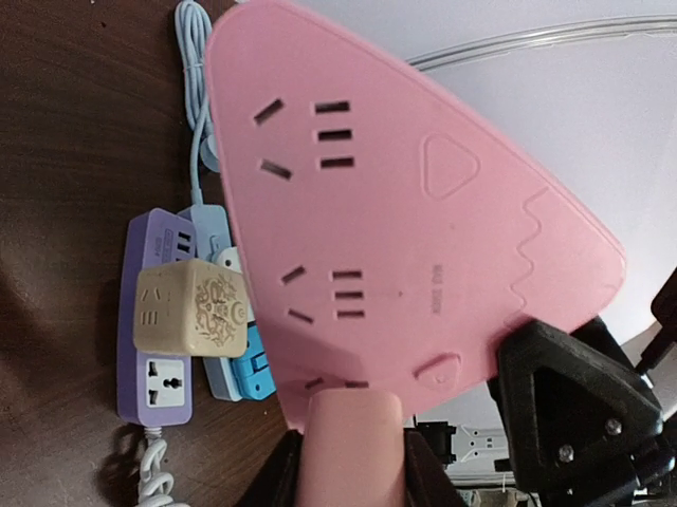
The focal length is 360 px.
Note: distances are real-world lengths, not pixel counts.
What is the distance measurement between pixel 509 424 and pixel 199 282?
170 mm

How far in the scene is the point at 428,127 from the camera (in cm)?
7.2

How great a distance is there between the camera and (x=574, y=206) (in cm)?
7.8

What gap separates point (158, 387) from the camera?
0.212 m

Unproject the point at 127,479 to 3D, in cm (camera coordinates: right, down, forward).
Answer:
(-16.1, 15.7, 19.3)

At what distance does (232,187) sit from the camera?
8.0cm

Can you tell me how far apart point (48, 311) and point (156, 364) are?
0.084 meters

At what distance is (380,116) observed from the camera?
71mm

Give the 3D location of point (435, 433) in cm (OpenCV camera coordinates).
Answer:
(14.5, 28.3, 53.6)

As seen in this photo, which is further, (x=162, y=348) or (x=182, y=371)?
(x=182, y=371)

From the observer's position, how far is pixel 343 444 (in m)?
0.077

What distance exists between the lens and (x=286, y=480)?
0.070m

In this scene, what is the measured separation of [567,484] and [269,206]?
147 mm

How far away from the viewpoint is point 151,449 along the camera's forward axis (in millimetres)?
199

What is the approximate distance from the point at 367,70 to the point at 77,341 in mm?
241

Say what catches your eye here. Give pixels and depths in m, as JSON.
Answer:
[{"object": "pink plug", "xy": [352, 444], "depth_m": 0.077}, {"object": "beige cube adapter", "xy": [194, 308], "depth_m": 0.185}, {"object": "purple power strip", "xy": [159, 380], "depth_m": 0.215}, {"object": "pink socket adapter", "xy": [402, 232], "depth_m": 0.083}]

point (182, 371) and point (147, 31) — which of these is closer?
point (182, 371)

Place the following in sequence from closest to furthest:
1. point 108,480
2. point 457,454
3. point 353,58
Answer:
point 353,58 → point 108,480 → point 457,454
